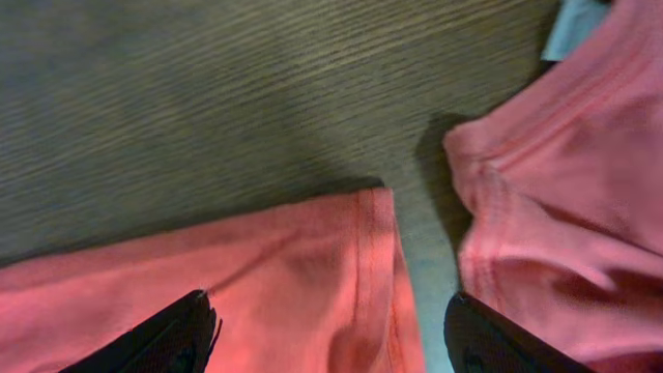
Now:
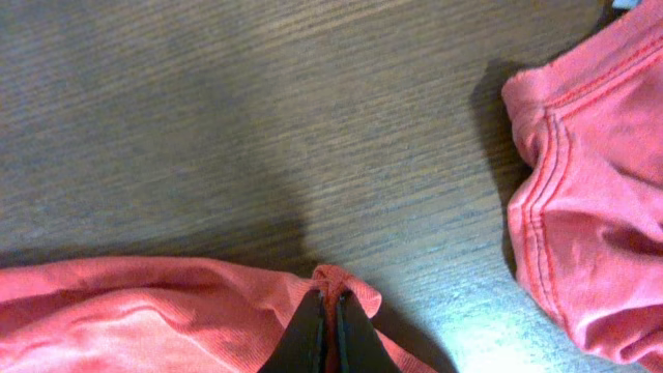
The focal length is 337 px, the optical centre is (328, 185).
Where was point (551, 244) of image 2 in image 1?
[502, 291]
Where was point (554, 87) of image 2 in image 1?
[494, 137]
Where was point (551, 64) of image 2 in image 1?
[490, 115]
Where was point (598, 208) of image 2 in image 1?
[542, 255]
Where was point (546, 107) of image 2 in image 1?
[483, 159]
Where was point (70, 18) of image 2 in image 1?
[27, 90]
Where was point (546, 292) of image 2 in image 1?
hidden
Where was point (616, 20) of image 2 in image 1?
[548, 71]
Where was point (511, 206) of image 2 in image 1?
[462, 255]
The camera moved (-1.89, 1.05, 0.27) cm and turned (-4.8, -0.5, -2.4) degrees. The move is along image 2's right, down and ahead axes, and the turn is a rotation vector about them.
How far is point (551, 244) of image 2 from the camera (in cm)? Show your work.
Same point in image 1: (502, 291)
Lens distortion: small
Without the rotation = (502, 291) rotated by (4.8, 0.5, 2.4) degrees = (498, 268)
Disparity in x = 498 - 551 = -53 px
Pixels from centre = 498 - 328 = 170 px
Depth = (focal length · move right - pixels from centre · move ahead) / disparity = (337 · (-1.89) - 170 · 0.27) / (-53) = (-636.93 - 45.9) / (-53) = -682.83 / (-53) = 12.9 cm
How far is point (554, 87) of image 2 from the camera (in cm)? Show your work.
Same point in image 1: (494, 137)
Lens distortion: small
Without the rotation = (494, 137) rotated by (4.8, 0.5, 2.4) degrees = (503, 115)
Disparity in x = 503 - 554 = -51 px
Pixels from centre = 503 - 328 = 175 px
Depth = (focal length · move right - pixels from centre · move ahead) / disparity = (337 · (-1.89) - 175 · 0.27) / (-51) = (-636.93 - 47.25) / (-51) = -684.18 / (-51) = 13.4 cm
